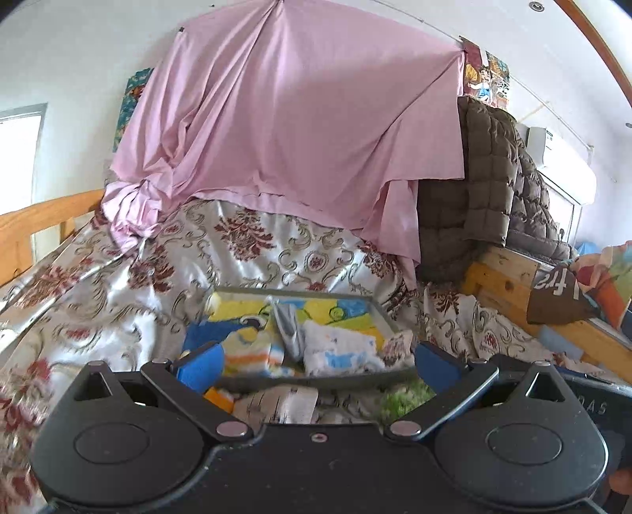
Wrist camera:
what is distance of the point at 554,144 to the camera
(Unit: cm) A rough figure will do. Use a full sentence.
The distance between the lens and the point at 554,144 is 118 cm.
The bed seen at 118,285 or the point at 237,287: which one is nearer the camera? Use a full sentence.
Between the bed seen at 118,285 and the point at 237,287, the one that comes first in depth is the bed seen at 118,285.
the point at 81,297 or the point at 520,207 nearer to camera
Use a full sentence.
Between the point at 81,297 and the point at 520,207, the lens is nearest to the point at 81,297.
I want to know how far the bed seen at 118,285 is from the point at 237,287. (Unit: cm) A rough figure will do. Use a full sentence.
The straight-line distance between the bed seen at 118,285 and the point at 237,287 is 24 cm.
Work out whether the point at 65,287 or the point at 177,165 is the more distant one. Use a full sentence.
Comparing how far the point at 65,287 and the point at 177,165 are from the camera, the farther is the point at 177,165.
